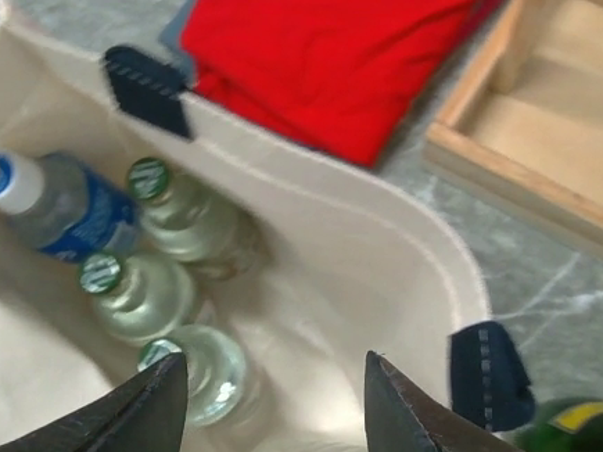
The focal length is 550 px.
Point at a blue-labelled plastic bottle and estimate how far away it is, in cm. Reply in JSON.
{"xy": [67, 208], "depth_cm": 31.8}
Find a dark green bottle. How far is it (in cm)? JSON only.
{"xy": [593, 434], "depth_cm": 29.5}
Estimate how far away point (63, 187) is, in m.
0.308
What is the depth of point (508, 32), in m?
0.435
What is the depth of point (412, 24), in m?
0.454
